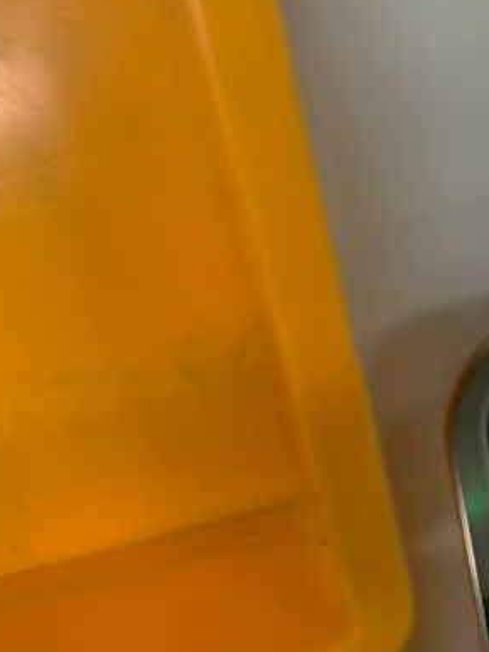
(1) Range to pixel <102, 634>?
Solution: Approx. 204 mm
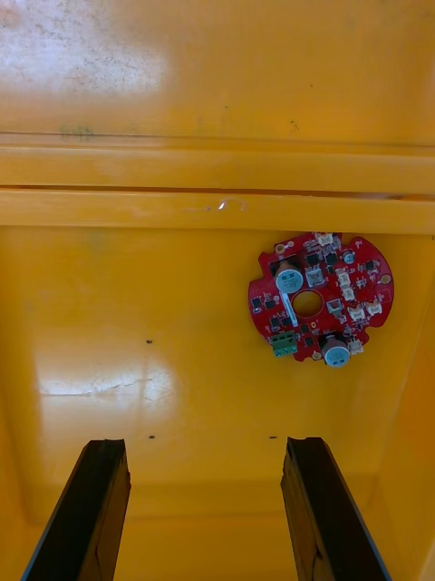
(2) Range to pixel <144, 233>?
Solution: Approx. 213 mm
